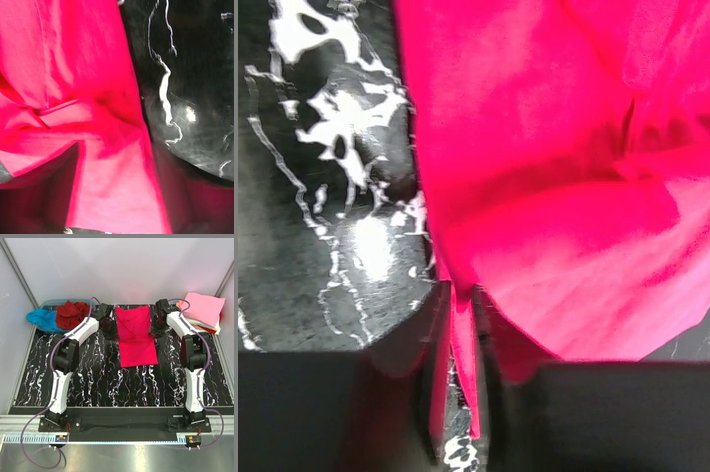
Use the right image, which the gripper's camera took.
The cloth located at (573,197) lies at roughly 19.6 centimetres from the camera.
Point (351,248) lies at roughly 17.1 centimetres from the camera.
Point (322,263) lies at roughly 16.8 centimetres from the camera.
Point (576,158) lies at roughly 20.3 centimetres from the camera.
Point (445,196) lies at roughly 17.8 centimetres from the camera.
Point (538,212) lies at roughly 18.8 centimetres from the camera.
